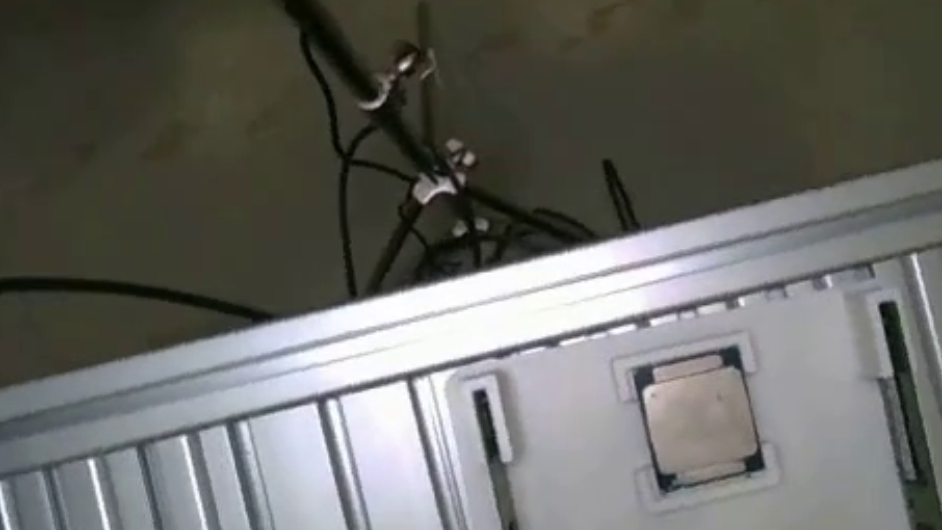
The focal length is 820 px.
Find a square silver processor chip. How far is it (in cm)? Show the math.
Pixel: (693, 398)
Edges: (685, 359), (712, 478)
Size in the image = sqrt((712 - 685)**2 + (478 - 359)**2) = 122 px
True size ~ 5.0 cm
Depth = focal length * true size / size in the image = 820 * 5.0 / 122 = 33.6 cm
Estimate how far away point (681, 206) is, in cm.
120.9
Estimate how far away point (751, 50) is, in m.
1.240
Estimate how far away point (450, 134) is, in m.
1.218
